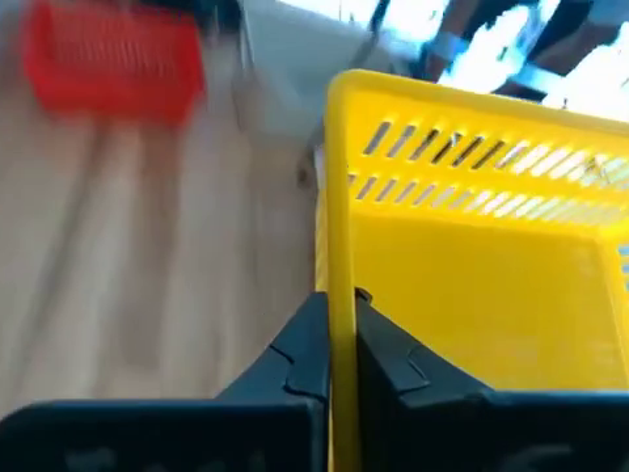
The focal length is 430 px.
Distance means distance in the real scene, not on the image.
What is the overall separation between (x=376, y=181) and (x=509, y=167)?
50 mm

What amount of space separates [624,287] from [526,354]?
6.4cm

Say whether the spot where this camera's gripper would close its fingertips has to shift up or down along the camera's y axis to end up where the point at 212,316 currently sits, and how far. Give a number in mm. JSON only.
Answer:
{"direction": "down", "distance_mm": 42}

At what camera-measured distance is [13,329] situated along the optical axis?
257 mm

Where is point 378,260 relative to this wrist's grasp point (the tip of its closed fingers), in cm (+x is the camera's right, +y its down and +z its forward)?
(2.0, -0.9, 6.7)

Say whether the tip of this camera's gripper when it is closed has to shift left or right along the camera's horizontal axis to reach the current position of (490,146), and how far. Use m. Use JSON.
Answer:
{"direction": "right", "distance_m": 0.056}

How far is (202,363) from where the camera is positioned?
0.296 m

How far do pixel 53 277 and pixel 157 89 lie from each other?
19.3 centimetres

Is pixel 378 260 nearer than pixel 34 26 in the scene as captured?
Yes

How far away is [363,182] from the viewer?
0.165 metres

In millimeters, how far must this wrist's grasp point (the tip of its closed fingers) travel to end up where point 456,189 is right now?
90

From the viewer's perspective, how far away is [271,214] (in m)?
0.400

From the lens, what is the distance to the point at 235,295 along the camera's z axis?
0.336m

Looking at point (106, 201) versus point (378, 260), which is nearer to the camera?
point (378, 260)

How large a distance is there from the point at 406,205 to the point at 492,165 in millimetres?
36

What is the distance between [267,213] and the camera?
39.9 centimetres

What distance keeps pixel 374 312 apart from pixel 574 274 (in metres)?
0.150

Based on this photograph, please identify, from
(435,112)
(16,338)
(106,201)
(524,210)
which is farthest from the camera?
(106,201)

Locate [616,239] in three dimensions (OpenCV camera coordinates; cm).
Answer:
(14.2, 0.2, 20.6)

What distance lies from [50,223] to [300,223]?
0.210 metres

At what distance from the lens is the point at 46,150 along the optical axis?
0.338 m

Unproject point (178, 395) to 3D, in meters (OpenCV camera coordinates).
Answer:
(-0.090, 0.106, 0.278)

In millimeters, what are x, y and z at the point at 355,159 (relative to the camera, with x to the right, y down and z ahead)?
(15, -27, 153)

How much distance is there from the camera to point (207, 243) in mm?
353

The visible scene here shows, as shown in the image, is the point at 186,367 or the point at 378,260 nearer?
the point at 378,260

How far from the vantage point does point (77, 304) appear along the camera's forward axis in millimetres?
282

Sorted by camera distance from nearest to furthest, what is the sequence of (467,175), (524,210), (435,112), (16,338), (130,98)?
(435,112)
(467,175)
(524,210)
(16,338)
(130,98)
